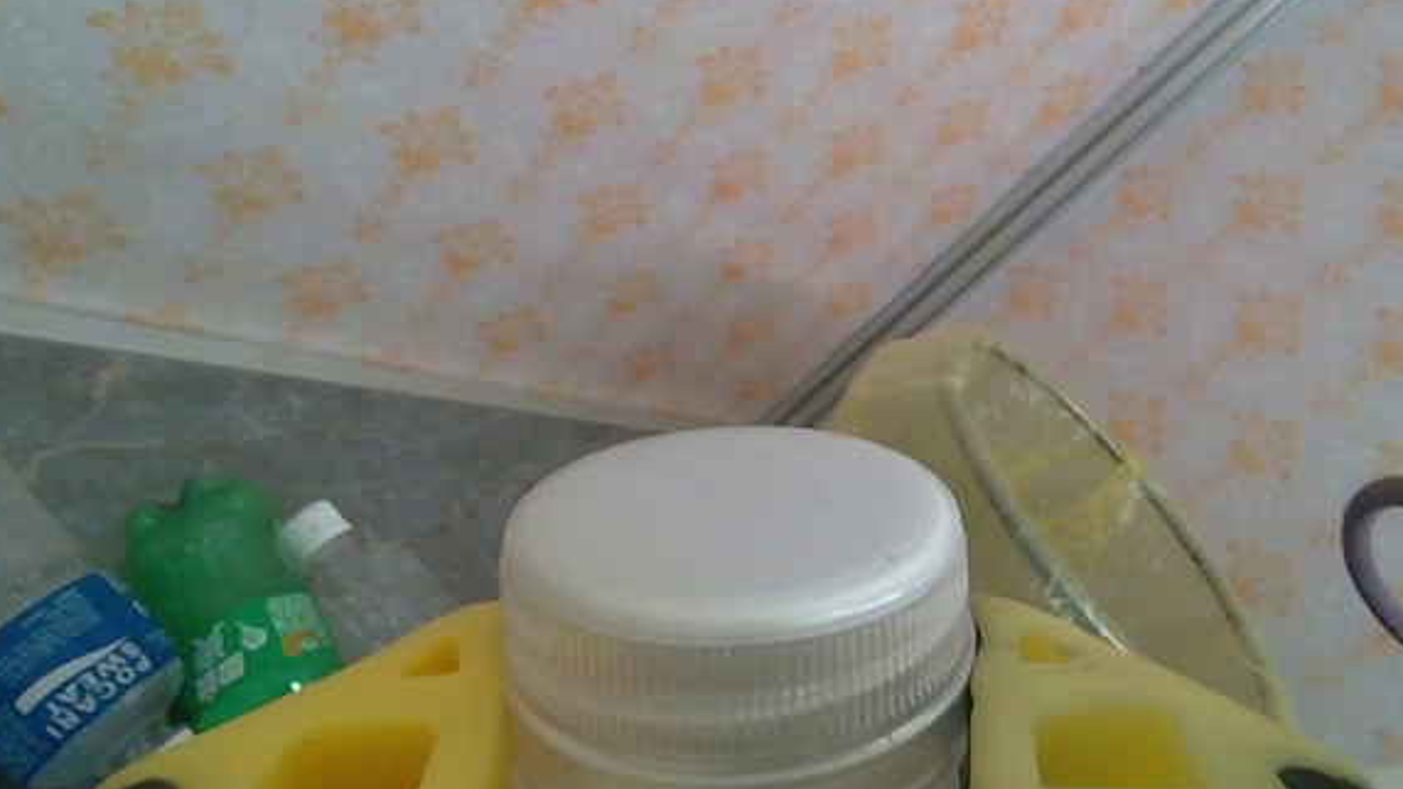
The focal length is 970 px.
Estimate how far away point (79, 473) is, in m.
0.45
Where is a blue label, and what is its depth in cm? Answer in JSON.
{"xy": [84, 645], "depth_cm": 34.5}
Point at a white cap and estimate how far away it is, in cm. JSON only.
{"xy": [735, 603], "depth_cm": 6.5}
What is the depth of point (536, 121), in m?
0.57
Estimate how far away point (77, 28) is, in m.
0.42
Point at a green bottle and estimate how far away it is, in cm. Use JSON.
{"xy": [210, 573], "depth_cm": 40.8}
